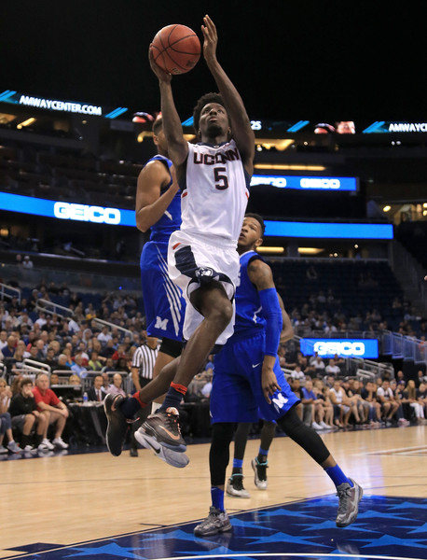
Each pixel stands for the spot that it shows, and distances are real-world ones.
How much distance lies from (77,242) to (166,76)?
31228 millimetres

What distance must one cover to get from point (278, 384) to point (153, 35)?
94.2ft

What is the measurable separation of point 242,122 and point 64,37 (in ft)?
97.2

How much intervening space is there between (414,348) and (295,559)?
2541cm

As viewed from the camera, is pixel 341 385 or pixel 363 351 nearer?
pixel 341 385

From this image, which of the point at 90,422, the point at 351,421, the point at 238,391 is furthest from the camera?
the point at 351,421

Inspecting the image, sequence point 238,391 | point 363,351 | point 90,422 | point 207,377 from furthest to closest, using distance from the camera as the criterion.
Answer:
point 363,351
point 207,377
point 90,422
point 238,391

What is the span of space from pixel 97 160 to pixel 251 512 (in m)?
30.9

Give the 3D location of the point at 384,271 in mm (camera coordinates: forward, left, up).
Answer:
(38312, -8838, 458)

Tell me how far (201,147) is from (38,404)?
25.5 ft

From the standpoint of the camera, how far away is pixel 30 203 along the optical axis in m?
29.5

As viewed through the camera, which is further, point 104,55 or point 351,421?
point 104,55

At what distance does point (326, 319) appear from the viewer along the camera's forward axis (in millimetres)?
31672

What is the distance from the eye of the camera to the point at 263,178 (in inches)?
1598

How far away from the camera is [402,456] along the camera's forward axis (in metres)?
9.77

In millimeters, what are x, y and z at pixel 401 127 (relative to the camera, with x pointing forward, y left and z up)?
(43438, -11003, 8928)

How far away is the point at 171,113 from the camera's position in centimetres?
427

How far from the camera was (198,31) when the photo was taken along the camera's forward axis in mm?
31547

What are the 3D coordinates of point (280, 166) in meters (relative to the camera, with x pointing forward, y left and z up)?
(42.06, -3.78, 6.42)

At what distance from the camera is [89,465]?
9023mm

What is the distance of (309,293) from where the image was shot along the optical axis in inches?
1390

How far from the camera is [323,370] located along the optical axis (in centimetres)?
2250

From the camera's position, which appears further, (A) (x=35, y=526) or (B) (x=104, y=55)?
(B) (x=104, y=55)
